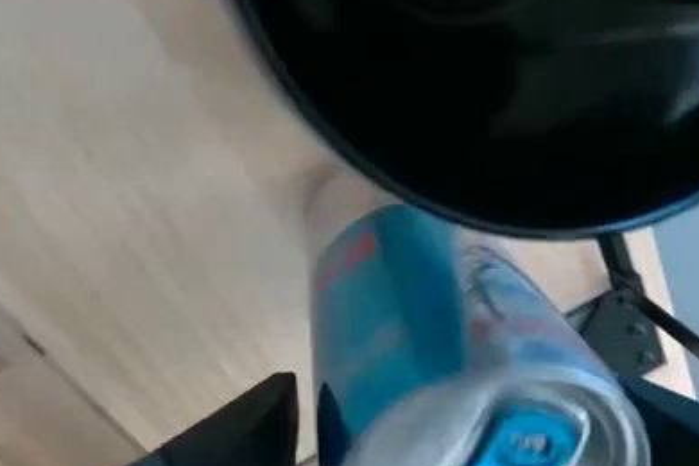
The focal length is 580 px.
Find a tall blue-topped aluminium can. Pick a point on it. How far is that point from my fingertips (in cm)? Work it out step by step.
Where the fingertips would meet: pixel (470, 398), depth ~ 10.9 cm
Tall blue-topped aluminium can: pixel (484, 450), depth ~ 8.1 cm
Forward = object depth - fingertip depth = 8.1 - 10.9 = -2.8 cm
Right of the fingertips ~ -0.1 cm
Down from the fingertips ~ 0.3 cm
Straight-line distance = sqrt(forward**2 + right**2 + down**2) = sqrt((-2.8)**2 + (-0.1)**2 + 0.3**2) = 2.8 cm
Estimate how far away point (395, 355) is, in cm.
8.5
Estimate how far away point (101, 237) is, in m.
0.195
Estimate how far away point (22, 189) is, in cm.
18.2
